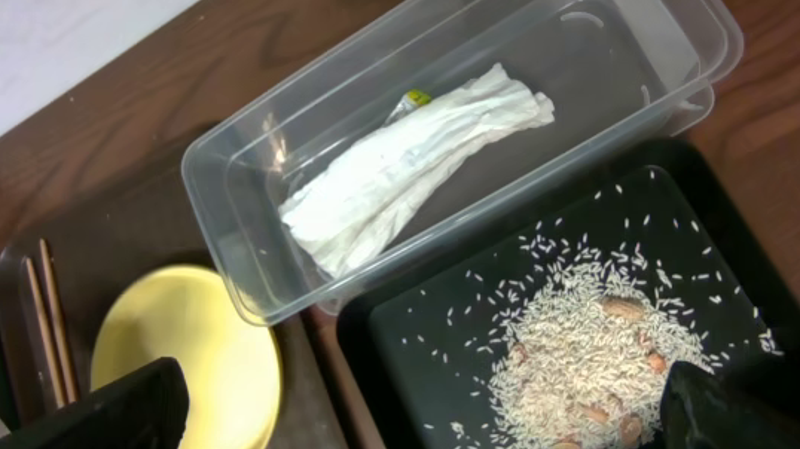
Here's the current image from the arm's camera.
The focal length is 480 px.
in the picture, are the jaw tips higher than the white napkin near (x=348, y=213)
no

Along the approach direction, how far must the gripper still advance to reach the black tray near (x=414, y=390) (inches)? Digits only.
8.2

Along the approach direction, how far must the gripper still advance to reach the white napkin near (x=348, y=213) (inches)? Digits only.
9.8

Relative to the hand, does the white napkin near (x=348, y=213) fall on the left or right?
left

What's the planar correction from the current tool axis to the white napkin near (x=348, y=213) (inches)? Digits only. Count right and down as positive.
(-2.0, 2.6)

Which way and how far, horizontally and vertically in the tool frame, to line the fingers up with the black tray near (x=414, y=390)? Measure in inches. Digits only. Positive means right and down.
(-0.2, 7.6)

